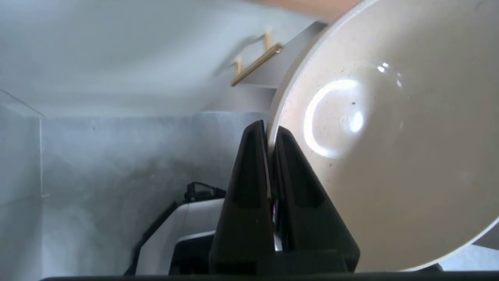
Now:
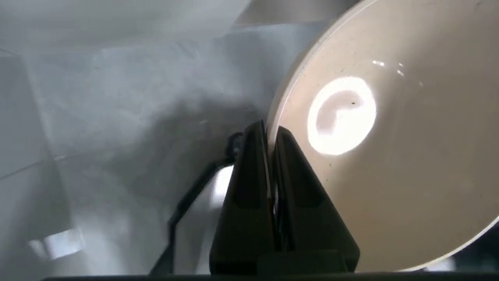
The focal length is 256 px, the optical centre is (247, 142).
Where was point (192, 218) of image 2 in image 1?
[152, 243]
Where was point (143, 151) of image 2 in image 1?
[116, 195]
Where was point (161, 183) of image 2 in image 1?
[126, 222]
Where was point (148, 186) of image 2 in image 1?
[114, 225]
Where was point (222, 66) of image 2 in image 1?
[188, 136]
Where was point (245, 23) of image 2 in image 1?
[208, 110]
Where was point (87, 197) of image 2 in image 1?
[60, 230]
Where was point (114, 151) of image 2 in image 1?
[92, 192]
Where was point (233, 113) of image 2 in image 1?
[192, 171]
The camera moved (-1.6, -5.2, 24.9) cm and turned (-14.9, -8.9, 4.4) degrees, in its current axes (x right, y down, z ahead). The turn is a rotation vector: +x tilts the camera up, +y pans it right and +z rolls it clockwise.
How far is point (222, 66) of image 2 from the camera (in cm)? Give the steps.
In image 1: (188, 136)
Lens distortion: small
Corrected for the turn = (188, 136) rotated by (14.9, 8.9, -4.4) degrees = (225, 72)
Shift in y = 72 - 66 = 6 px, too small to triangulate
Depth ≈ 70.7 cm
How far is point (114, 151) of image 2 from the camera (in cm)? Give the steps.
In image 1: (92, 192)
Lens distortion: small
Corrected for the turn = (92, 192) rotated by (14.9, 8.9, -4.4) degrees = (146, 133)
Shift in x = 146 - 114 = 32 px
Pixels from centre = 146 - 247 = -101 px
Depth = (focal length * move right - pixels from centre * move ahead) / shift = (256 * (-1.6) - (-101) * 24.9) / 32 = (-409.6 - (-2514.9)) / 32 = 2105.3 / 32 = 65.8 cm
